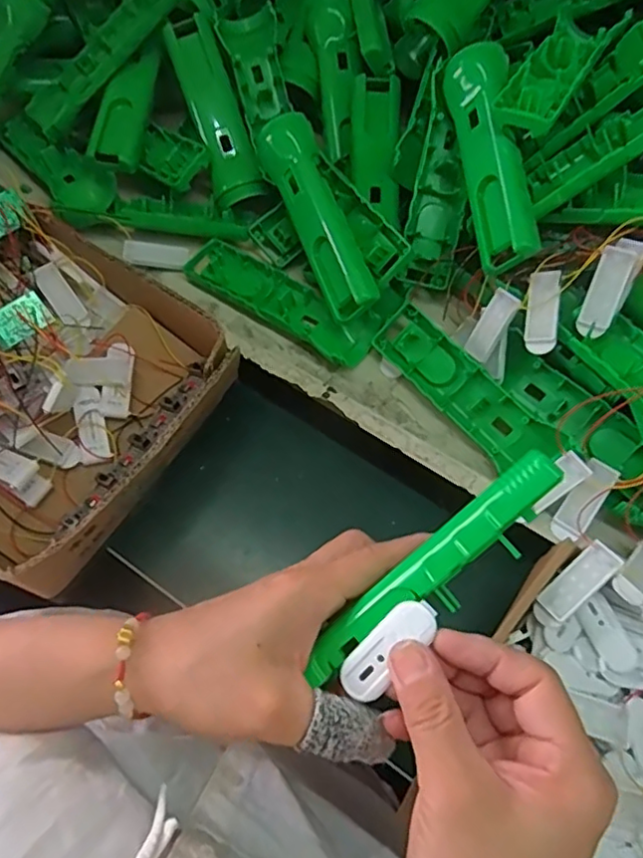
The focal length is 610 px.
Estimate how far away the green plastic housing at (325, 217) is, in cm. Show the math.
Opposite edges: (273, 118), (355, 316)
Actual size ≈ 16.1 cm
Size in the image = sqrt((355 - 273)^2 + (316 - 118)^2) = 214 px
Distance from the camera = focal length * actual size / size in the image = 610 * 16.1 / 214 = 45.9 cm
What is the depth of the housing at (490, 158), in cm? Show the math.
Opposite edges: (470, 44), (509, 269)
Actual size ≈ 16.0 cm
Size in the image = sqrt((509 - 470)^2 + (269 - 44)^2) = 228 px
Distance from the camera = focal length * actual size / size in the image = 610 * 16.0 / 228 = 42.8 cm
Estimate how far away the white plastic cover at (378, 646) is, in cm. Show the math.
Opposite edges: (429, 604), (346, 694)
Actual size ≈ 5.0 cm
Size in the image = sqrt((429 - 346)^2 + (694 - 604)^2) = 122 px
Distance from the camera = focal length * actual size / size in the image = 610 * 5.0 / 122 = 25.0 cm
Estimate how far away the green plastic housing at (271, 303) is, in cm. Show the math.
Opposite edges: (188, 262), (371, 346)
Actual size ≈ 16.0 cm
Size in the image = sqrt((371 - 188)^2 + (346 - 262)^2) = 201 px
Distance from the camera = focal length * actual size / size in the image = 610 * 16.0 / 201 = 48.6 cm
